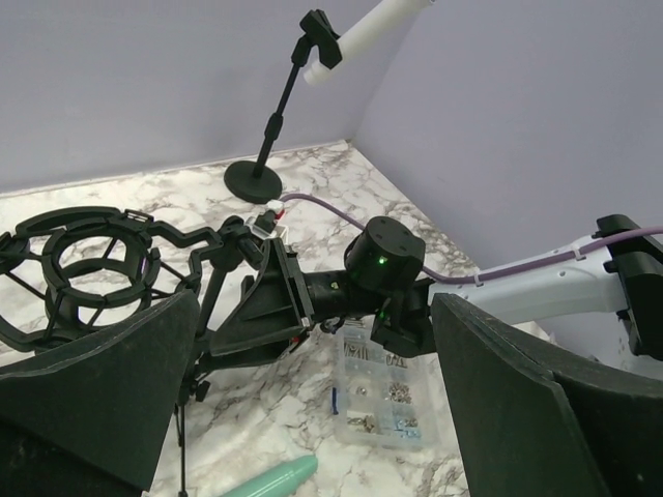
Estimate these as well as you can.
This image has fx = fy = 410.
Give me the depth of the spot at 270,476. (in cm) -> 41.9 centimetres
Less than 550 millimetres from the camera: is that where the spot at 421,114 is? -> no
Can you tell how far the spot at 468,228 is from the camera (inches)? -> 36.3 inches
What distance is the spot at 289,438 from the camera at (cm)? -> 48.1 centimetres
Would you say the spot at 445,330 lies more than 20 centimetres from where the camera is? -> no
